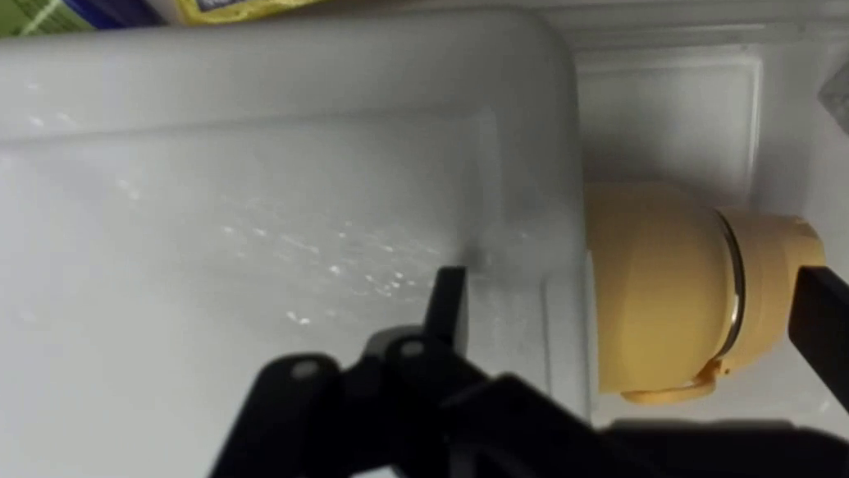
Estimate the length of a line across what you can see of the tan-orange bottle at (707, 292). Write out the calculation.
Real size ≈ 8.3 cm
Edges: (703, 205), (713, 388)
Apparent size = √((713 − 703)² + (388 − 205)²) = 183 px
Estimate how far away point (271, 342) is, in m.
0.161
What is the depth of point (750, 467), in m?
0.087
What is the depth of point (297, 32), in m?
0.137
